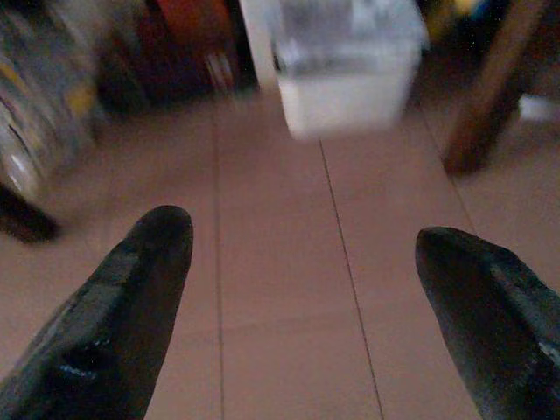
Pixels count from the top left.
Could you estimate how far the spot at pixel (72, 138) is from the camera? approx. 97.3cm
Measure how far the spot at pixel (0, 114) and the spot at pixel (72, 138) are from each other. approx. 18.3cm
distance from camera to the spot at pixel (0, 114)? approx. 94.0cm
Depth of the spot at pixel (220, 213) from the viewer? approx. 87.8cm
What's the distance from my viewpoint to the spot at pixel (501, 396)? approx. 6.7cm
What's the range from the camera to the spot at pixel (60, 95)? approx. 88.7cm
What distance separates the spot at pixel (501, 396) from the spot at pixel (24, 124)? approx. 113.8cm
